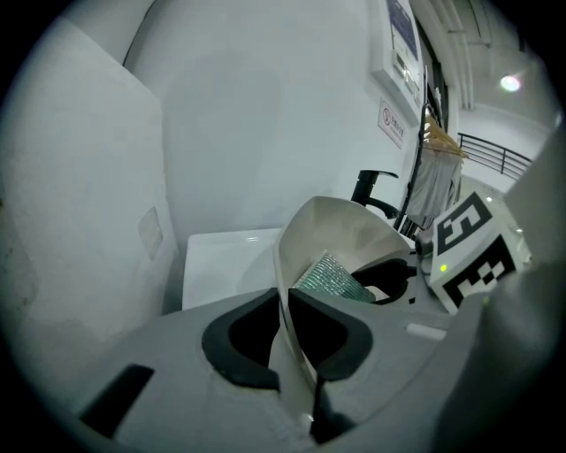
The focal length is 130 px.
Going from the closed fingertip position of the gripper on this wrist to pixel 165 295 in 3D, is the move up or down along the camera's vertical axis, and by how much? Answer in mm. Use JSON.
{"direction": "down", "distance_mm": 70}

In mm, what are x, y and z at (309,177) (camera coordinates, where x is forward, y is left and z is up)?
(312, -66, 112)

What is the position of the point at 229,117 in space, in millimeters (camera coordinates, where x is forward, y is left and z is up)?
(186, 92, 184)

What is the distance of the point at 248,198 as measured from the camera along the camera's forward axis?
26.7 cm

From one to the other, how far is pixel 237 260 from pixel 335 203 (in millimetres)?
191

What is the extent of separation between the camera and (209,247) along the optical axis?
216mm

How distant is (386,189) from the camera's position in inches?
19.59

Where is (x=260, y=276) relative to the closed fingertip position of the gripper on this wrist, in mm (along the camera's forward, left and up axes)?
(92, 43, -31)

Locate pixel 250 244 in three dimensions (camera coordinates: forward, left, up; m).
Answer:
(0.247, 0.060, -0.040)

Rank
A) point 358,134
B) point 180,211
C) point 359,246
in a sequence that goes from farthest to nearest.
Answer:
point 358,134 → point 359,246 → point 180,211

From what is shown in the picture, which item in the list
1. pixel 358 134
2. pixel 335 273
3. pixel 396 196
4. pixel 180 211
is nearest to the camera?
pixel 335 273

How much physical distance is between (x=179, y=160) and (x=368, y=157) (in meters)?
0.513

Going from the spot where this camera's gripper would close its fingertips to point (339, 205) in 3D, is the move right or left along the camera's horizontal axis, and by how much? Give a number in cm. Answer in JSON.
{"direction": "right", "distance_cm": 9.0}

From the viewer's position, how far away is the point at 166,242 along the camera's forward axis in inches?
7.57

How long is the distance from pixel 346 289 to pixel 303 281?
6.3 cm

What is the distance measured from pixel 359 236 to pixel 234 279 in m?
0.237

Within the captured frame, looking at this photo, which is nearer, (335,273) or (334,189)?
(335,273)

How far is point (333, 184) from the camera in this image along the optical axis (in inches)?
13.98

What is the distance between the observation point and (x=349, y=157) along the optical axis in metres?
0.343

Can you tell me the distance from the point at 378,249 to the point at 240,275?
0.260m

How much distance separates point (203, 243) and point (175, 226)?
74 millimetres

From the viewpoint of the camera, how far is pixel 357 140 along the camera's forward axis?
1.085ft

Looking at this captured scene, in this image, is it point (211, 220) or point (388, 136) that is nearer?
point (211, 220)

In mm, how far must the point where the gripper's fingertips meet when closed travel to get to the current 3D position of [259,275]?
108

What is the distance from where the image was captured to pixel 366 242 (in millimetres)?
240

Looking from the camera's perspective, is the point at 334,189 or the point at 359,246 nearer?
the point at 359,246

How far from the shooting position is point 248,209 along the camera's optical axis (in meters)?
0.275
